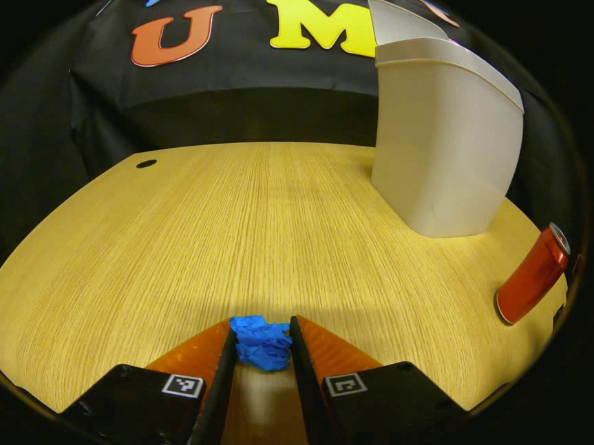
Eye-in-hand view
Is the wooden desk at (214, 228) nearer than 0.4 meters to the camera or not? Yes.
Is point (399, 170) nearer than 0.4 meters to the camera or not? Yes.
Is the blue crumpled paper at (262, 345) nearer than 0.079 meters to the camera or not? No.
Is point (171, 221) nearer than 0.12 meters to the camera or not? No.
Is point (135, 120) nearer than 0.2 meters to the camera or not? No.
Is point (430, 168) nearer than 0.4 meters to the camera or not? Yes.
